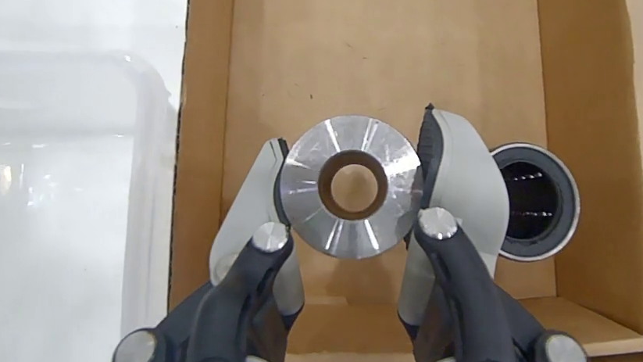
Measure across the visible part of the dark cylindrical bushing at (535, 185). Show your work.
Real size ≈ 4.9 cm
Edge pixels: (532, 145), (542, 258)
Apparent size = √((542 - 532)² + (258 - 145)²) = 113 px
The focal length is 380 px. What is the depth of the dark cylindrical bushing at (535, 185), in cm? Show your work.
Distance = focal length · real size / apparent size = 380 · 4.9 / 113 = 16.5 cm
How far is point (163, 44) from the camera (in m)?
0.227
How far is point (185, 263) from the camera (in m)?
0.157
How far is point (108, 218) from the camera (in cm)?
20.9
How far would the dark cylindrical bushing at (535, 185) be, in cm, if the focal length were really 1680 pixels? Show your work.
Distance = focal length · real size / apparent size = 1680 · 4.9 / 113 = 72.8 cm
